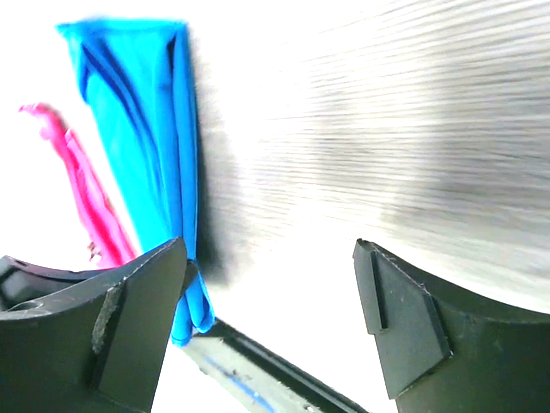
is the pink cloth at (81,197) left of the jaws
Yes.
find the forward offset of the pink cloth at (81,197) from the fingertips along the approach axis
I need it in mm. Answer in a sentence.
Only counting the approach direction, the pink cloth at (81,197) is forward of the fingertip plane by 224mm.
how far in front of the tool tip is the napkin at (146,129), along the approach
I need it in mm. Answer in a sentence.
The gripper's remaining advance to be level with the napkin at (146,129) is 129mm.
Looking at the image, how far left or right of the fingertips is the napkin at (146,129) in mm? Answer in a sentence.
The left/right displacement of the napkin at (146,129) relative to the tool tip is 98mm left.
